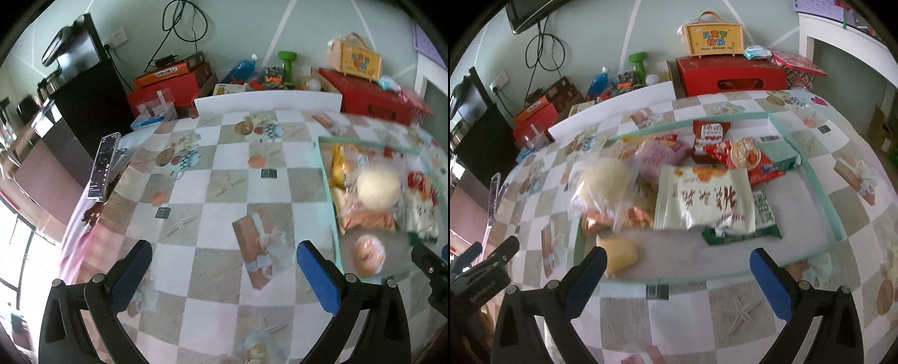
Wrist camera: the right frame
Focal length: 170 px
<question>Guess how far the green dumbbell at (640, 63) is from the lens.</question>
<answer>Approximately 49.8 centimeters.</answer>
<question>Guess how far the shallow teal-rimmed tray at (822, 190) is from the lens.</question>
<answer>Approximately 14.8 centimeters.</answer>
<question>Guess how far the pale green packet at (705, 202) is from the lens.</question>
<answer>Approximately 14.7 centimeters.</answer>
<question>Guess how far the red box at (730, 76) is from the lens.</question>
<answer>Approximately 38.9 centimeters.</answer>
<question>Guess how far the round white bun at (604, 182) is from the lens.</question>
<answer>Approximately 14.2 centimeters.</answer>
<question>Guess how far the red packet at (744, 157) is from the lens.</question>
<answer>Approximately 16.4 centimeters.</answer>
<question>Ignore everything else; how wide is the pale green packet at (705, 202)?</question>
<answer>5.3 centimeters wide.</answer>
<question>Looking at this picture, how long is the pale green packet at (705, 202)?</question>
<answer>Approximately 8.9 centimeters.</answer>
